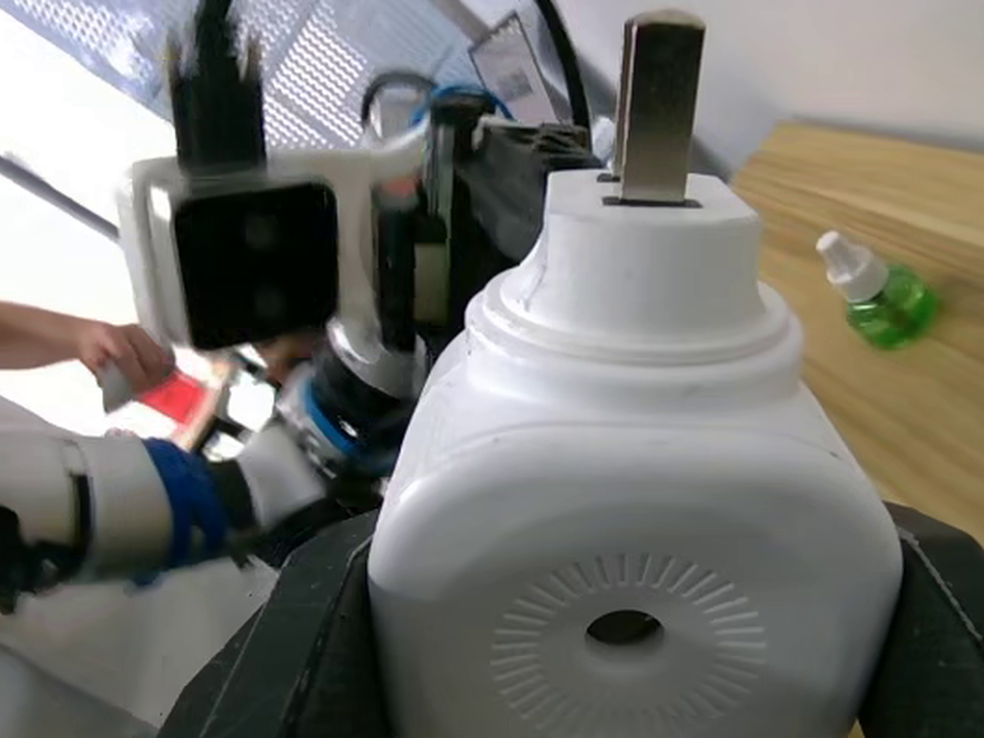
> Can you tell how far the small green bottle is from the camera (centimetres)?
41.2
> Which is the bigger of the two objects in reality, the white cap located at [858, 271] or the small green bottle?
small green bottle
